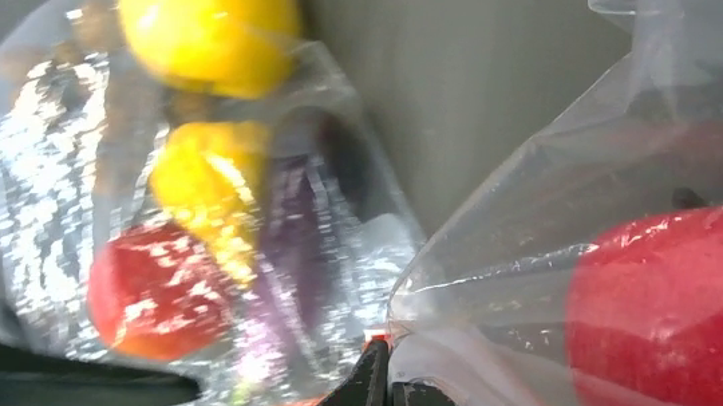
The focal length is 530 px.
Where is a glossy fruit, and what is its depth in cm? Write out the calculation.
Position in the image: (209, 19)
Edges: (122, 24), (299, 24)
Size in the image = 299 - 122 = 177 px
Real size: about 7.7 cm
Distance from the camera = focal length * real size / size in the image = 530 * 7.7 / 177 = 23.1 cm
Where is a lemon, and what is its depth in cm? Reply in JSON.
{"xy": [206, 182], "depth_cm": 24.3}
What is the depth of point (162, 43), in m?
0.226
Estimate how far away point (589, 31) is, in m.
0.189
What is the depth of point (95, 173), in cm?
26.7
